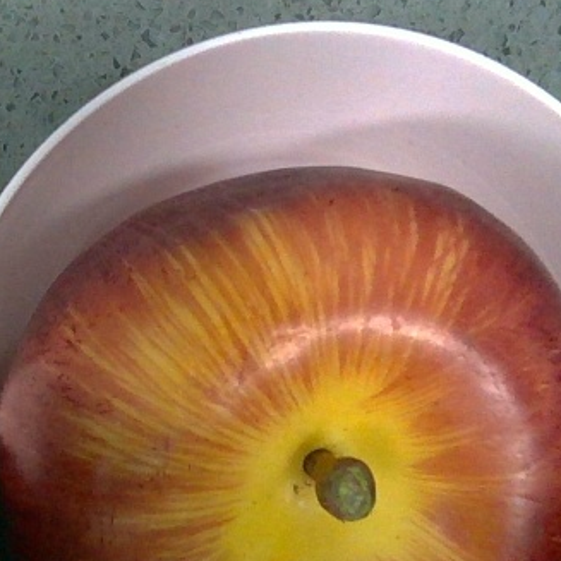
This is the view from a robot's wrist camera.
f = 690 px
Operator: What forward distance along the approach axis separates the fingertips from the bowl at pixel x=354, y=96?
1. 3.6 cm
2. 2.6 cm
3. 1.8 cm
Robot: 1.
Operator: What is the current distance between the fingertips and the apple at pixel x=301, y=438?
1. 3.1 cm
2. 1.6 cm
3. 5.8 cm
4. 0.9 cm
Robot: 1.
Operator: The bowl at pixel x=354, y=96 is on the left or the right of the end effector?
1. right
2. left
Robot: 1.
